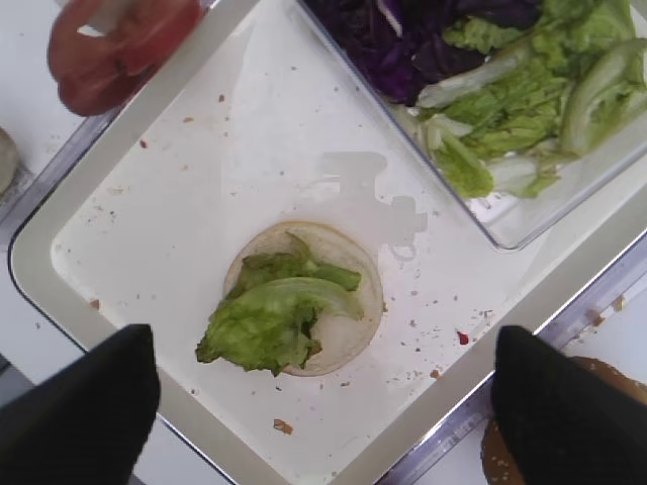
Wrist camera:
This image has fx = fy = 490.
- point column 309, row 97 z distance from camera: 11 inches
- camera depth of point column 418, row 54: 11 inches
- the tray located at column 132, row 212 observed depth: 12 inches
